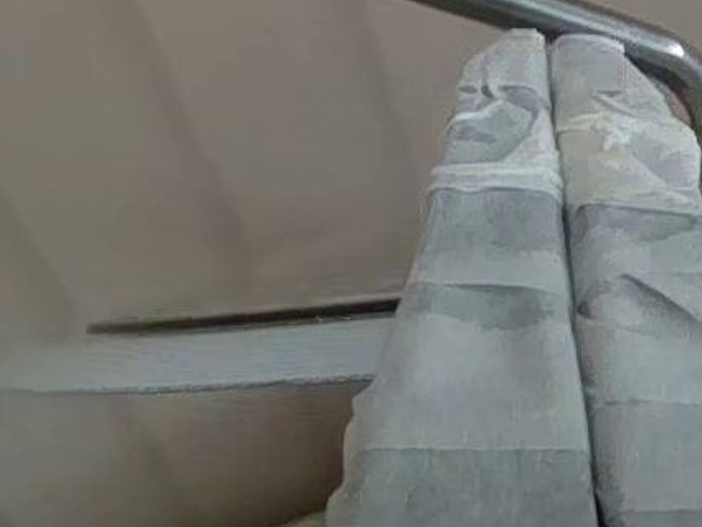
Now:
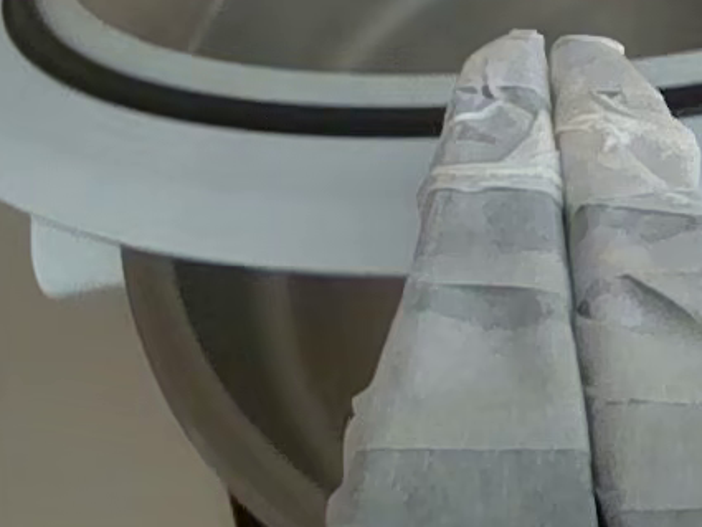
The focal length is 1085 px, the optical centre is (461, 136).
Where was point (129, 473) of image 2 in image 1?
out of view
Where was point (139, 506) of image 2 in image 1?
out of view
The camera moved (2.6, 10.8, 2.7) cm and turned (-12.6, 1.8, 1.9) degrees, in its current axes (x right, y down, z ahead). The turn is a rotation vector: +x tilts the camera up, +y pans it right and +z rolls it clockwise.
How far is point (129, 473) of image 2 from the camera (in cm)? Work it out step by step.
Same point in image 1: out of view, so can't triangulate
Estimated depth ≈ 40.3 cm
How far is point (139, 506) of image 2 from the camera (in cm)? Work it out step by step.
Same point in image 1: out of view, so can't triangulate
Estimated depth ≈ 39.4 cm
